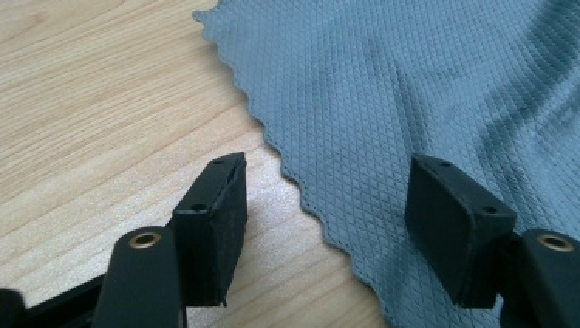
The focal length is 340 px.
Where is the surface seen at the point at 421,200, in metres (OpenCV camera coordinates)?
(0.033, 0.009, 0.084)

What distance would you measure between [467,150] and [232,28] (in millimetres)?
105

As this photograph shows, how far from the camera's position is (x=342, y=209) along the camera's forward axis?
0.360 feet

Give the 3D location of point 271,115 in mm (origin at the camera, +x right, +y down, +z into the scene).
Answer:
(-7, -19, 129)

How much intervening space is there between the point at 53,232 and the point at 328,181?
90mm

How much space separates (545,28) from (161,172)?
18.0 centimetres

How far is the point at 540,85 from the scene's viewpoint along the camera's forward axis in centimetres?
13.4

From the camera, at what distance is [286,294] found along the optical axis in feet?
0.32

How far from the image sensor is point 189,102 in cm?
13.3

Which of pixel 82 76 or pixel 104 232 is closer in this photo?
pixel 104 232

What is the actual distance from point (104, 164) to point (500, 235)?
0.12 m

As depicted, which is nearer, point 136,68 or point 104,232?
point 104,232

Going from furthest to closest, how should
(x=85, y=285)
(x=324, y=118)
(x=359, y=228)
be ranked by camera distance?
1. (x=324, y=118)
2. (x=359, y=228)
3. (x=85, y=285)

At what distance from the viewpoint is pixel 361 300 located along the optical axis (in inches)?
3.78

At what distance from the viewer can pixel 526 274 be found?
57mm

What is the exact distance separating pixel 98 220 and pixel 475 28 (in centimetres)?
17.6

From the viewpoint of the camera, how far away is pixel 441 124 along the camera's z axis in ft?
0.36

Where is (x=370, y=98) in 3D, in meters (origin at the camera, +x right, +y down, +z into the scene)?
(0.030, -0.024, 0.122)

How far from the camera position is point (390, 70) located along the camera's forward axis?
13.8 cm

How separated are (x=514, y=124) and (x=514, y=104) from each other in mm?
12

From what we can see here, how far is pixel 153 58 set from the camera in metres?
0.15

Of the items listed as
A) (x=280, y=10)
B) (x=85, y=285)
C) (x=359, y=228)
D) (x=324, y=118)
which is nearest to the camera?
(x=85, y=285)
